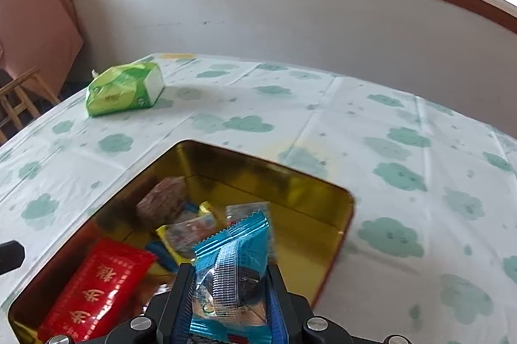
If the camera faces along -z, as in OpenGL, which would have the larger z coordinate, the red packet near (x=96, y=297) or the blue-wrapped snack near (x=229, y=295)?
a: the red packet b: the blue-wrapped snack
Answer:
b
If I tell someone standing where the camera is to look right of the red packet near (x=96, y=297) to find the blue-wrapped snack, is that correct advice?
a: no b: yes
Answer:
b
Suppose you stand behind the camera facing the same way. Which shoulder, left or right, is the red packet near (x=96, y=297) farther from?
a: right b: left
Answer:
a
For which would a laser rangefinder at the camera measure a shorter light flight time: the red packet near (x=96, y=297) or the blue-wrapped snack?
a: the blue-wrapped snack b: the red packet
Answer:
a
